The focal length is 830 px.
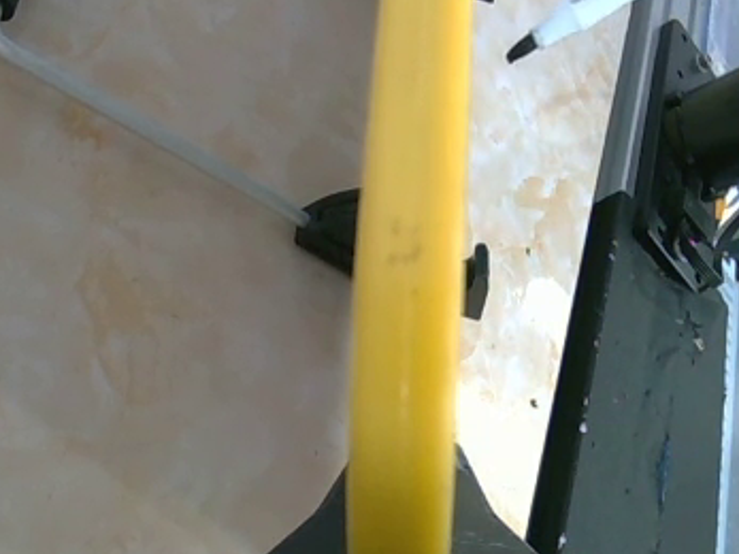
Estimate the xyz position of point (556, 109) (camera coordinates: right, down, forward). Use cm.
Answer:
(9.4, -8.3, 42.0)

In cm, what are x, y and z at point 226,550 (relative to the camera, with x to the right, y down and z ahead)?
(-3.8, 7.2, 21.5)

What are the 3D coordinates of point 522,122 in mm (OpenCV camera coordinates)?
(72, -71, 393)

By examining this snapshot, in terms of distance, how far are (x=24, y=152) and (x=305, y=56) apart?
0.115m

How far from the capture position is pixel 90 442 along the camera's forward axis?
20.0 centimetres

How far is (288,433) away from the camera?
242mm

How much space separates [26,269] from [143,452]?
5.3 cm

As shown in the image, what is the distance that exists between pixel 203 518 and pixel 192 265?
0.230 ft

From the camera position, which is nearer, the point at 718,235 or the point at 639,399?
the point at 639,399

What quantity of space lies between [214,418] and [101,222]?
5.9 cm

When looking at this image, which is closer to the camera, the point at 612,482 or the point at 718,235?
the point at 612,482

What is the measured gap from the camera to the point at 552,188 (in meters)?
0.394

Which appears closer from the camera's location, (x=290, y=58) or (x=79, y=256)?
(x=79, y=256)

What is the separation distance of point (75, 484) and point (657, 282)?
13.02 inches

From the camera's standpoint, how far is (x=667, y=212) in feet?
1.499

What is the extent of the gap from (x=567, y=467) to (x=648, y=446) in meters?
0.067

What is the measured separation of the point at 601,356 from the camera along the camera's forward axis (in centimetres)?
37.6

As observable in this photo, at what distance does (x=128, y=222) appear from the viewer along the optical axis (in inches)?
8.93

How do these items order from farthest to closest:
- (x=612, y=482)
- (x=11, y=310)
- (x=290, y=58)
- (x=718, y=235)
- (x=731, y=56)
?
1. (x=731, y=56)
2. (x=718, y=235)
3. (x=612, y=482)
4. (x=290, y=58)
5. (x=11, y=310)

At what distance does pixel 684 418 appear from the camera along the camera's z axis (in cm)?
41.4

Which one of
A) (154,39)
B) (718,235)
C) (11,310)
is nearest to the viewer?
(11,310)

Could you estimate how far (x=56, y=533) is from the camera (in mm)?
187

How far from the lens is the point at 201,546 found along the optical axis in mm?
211
